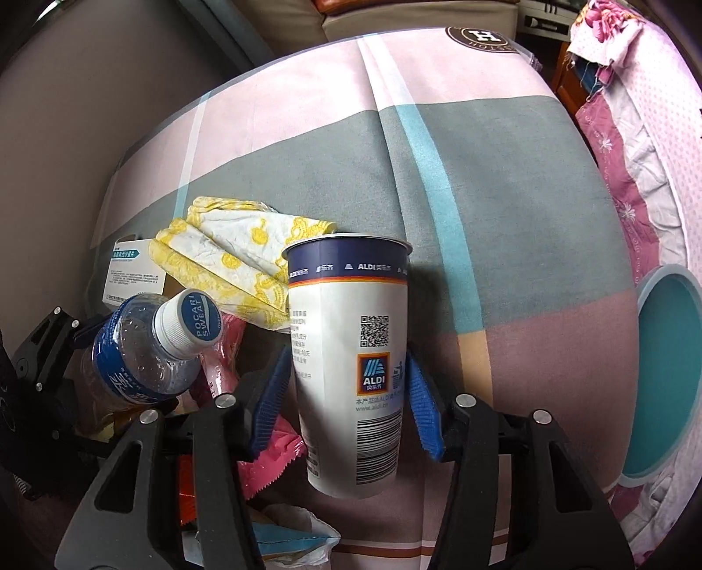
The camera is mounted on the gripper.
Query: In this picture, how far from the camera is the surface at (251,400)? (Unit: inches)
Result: It's about 3.1 inches away.
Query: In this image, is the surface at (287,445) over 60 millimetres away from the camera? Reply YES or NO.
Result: YES.
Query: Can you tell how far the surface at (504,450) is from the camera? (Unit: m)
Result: 0.062 metres.
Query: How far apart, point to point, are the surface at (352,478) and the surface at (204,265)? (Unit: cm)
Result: Roughly 14.2 centimetres.
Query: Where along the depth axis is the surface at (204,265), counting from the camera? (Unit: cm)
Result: Depth: 15.1 centimetres.
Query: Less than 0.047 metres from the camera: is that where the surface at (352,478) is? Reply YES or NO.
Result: NO.
